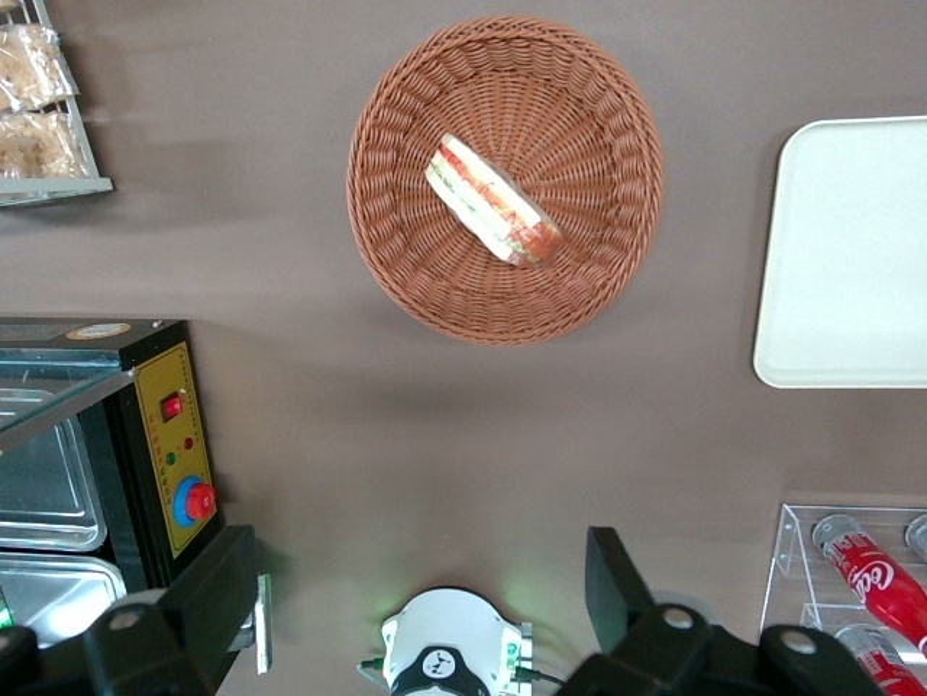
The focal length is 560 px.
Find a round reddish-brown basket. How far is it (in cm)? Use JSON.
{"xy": [406, 248], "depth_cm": 58.4}
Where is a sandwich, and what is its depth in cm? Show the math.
Location: (491, 203)
Edge pixels: (467, 227), (509, 182)
Size in the image = √((509 - 467)² + (227 - 182)²) = 62 px
Actual size ≈ 5.3 cm
Depth = focal length × actual size / size in the image = 560 × 5.3 / 62 = 47.9 cm
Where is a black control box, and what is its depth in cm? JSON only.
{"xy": [174, 450], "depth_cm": 63.2}
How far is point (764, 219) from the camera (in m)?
0.55
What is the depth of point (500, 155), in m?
0.55
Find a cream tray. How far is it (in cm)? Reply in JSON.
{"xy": [848, 248], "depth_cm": 54.9}
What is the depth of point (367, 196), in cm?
54.4
